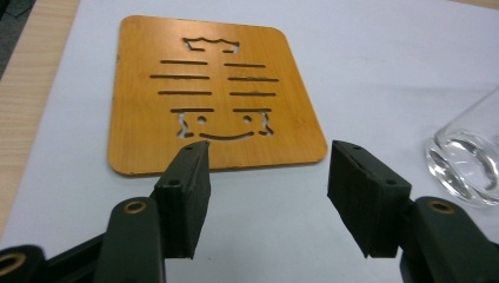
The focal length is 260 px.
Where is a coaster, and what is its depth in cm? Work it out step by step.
Position in the image: (208, 84)
Endpoints: (114, 95), (306, 95)
Span in the image = 306 - 114 = 192 px
Physical span ≈ 13.8 cm
Distance from the camera = focal length × physical span / span in the image = 260 × 13.8 / 192 = 18.7 cm
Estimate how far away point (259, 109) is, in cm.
18.5
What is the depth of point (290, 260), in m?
0.138
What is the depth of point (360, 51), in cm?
25.9
